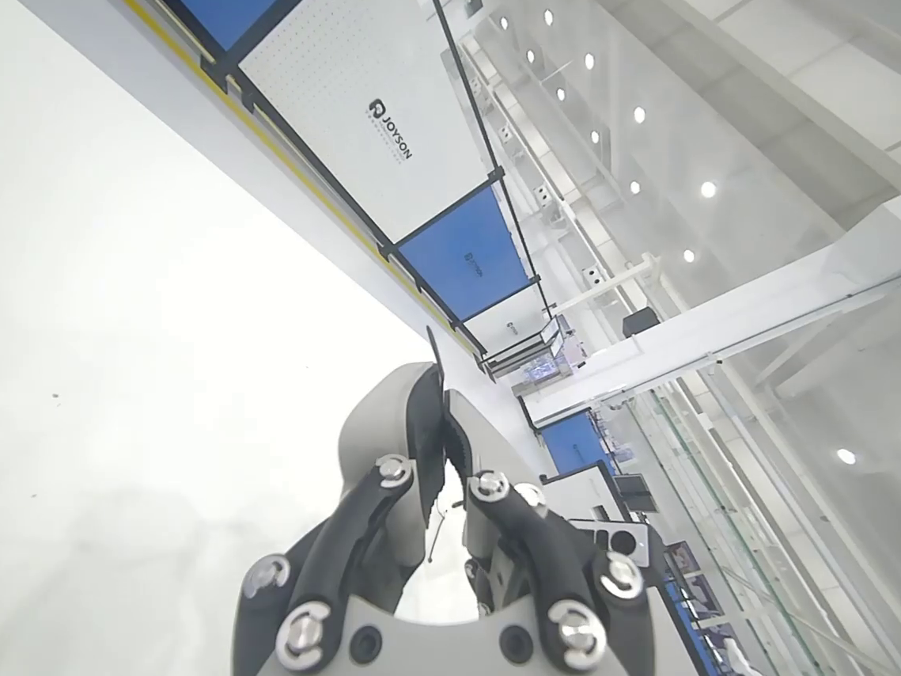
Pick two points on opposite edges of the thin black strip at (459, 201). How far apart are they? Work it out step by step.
Actual size: about 84.7 cm
Edge pixels: (399, 246), (502, 170)
Apparent size = sqrt((502 - 399)^2 + (246 - 170)^2) = 128 px
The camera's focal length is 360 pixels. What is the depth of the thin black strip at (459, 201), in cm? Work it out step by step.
Distance from the camera = focal length * actual size / apparent size = 360 * 84.7 / 128 = 238.2 cm
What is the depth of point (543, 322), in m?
3.588
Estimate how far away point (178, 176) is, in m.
0.322
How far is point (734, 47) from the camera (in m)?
2.655
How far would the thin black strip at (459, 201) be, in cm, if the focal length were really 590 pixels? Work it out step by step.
Distance from the camera = focal length * actual size / apparent size = 590 * 84.7 / 128 = 390.4 cm
